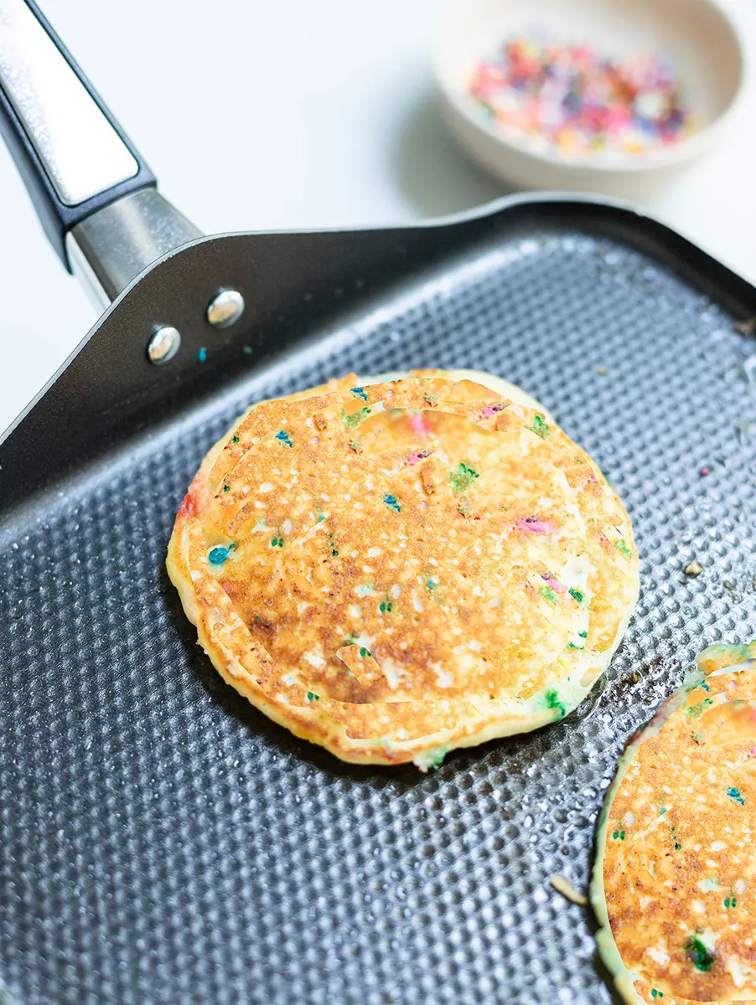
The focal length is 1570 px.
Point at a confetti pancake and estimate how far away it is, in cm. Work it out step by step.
Location: (405, 564)
Endpoints: (172, 543), (634, 588)
Span in the image = √((634 - 172)² + (588 - 543)²) = 464 px
Physical span ≈ 10.3 cm
Distance from the camera = focal length · physical span / span in the image = 1570 · 10.3 / 464 = 34.9 cm
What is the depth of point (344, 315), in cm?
39.4
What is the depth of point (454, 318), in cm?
39.9
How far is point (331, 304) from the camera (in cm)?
39.1
